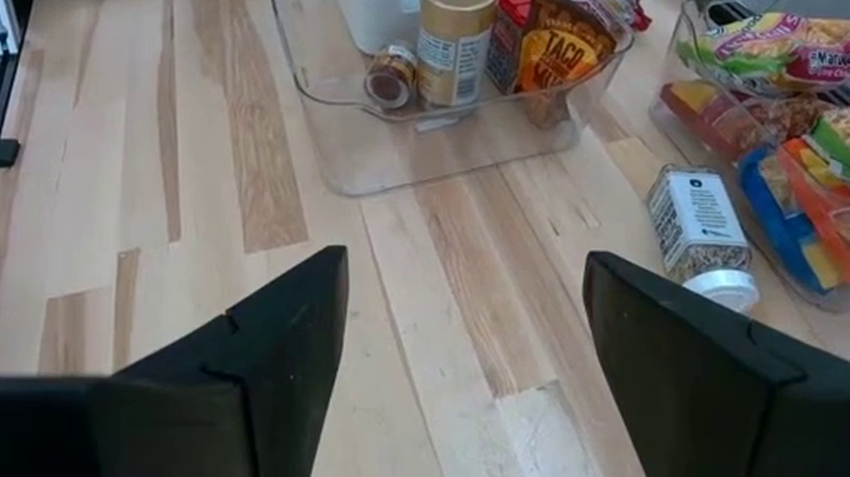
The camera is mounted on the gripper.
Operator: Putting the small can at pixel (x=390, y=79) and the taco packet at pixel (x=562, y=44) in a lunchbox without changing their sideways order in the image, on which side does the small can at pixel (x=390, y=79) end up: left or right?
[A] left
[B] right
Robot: A
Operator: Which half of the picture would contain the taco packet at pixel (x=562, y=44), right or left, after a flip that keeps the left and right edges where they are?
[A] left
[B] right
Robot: B
